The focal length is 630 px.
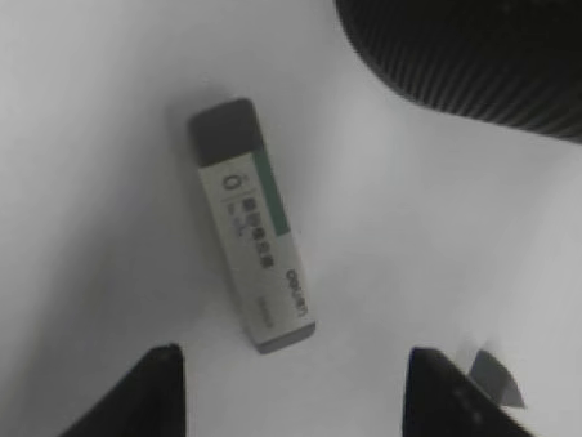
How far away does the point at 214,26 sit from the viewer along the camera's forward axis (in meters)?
0.14

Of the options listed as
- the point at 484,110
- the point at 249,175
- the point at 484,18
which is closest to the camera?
the point at 484,18

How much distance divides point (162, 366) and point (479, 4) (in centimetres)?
7.6

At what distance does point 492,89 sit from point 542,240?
8.3 centimetres

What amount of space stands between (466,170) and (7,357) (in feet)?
0.39

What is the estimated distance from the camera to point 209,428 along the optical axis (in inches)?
6.35

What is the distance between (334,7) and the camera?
5.57 inches

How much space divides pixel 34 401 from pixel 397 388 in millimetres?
94

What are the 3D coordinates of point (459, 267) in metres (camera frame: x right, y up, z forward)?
(0.045, -0.013, 0.170)

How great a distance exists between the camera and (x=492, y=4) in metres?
0.09

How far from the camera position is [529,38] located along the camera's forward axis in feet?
0.29

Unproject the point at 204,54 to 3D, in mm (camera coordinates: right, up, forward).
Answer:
(-19, 35, 136)

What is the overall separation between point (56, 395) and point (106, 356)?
1.4 centimetres

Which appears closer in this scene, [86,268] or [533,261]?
[86,268]

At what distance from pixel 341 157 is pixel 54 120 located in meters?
0.07

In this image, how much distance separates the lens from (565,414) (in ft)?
0.65

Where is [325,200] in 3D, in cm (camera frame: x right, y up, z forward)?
(0.8, 0.4, 15.3)

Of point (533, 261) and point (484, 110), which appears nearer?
point (484, 110)

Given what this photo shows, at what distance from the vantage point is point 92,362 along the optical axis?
0.15 meters

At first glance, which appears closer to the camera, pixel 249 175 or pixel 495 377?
pixel 249 175

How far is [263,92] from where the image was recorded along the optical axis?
0.14m

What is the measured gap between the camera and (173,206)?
0.14 m

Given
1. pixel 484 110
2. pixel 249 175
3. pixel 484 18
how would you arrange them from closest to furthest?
pixel 484 18 → pixel 484 110 → pixel 249 175
